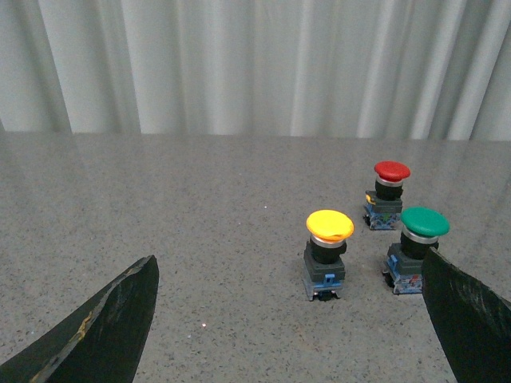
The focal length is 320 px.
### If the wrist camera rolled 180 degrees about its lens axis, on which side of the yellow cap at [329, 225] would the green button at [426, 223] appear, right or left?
left

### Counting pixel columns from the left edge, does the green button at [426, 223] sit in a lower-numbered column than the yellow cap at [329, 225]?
no

